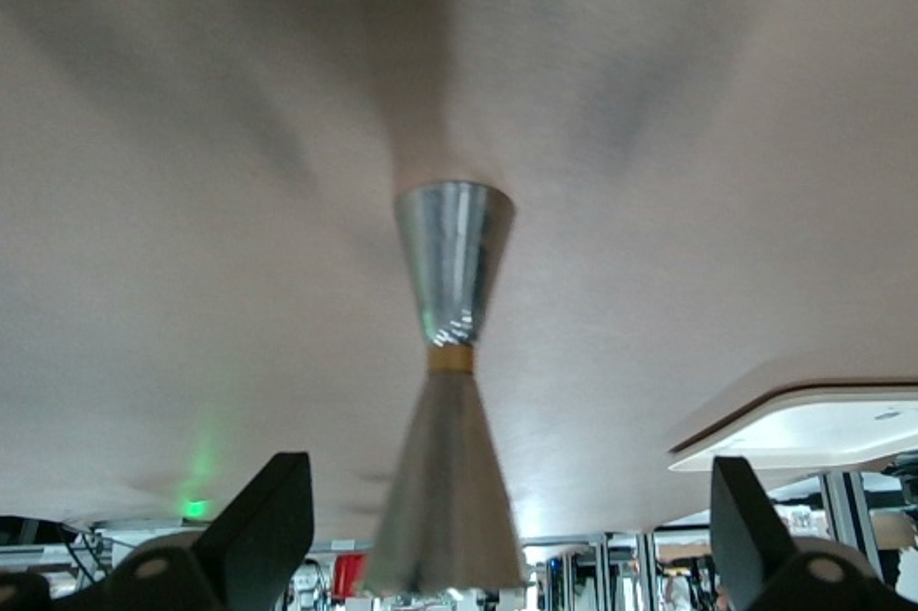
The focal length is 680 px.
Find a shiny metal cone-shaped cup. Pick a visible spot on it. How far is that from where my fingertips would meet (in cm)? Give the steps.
Where the fingertips would meet: at (511, 495), depth ≈ 16.4 cm
Shiny metal cone-shaped cup: at (445, 536), depth ≈ 16.7 cm
Ahead = object depth − fingertip depth = 16.7 − 16.4 = 0.3 cm
Right of the fingertips ≈ -1.6 cm
Down from the fingertips ≈ 1.2 cm
Straight-line distance = √(ahead² + right² + down²) = √(0.3² + (-1.6)² + 1.2²) = 2.0 cm
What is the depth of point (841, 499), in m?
0.849
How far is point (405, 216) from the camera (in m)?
0.223
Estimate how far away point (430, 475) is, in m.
0.180
